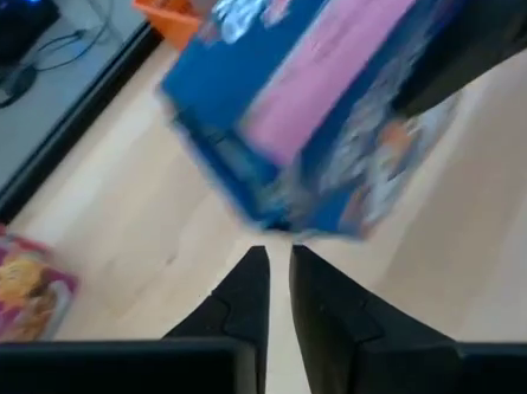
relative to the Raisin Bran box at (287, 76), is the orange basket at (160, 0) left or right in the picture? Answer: left
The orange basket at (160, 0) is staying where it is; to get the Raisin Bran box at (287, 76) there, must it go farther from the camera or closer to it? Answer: farther
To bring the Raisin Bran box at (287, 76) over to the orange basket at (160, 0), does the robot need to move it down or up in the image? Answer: up
